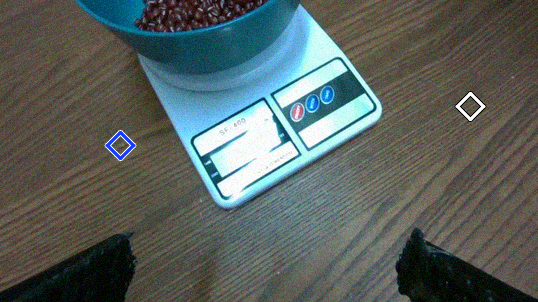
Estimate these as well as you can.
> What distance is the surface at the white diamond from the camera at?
Around 23.7 centimeters
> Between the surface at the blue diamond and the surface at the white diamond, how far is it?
Around 30.1 centimeters
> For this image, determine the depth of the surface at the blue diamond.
Around 24.6 centimeters
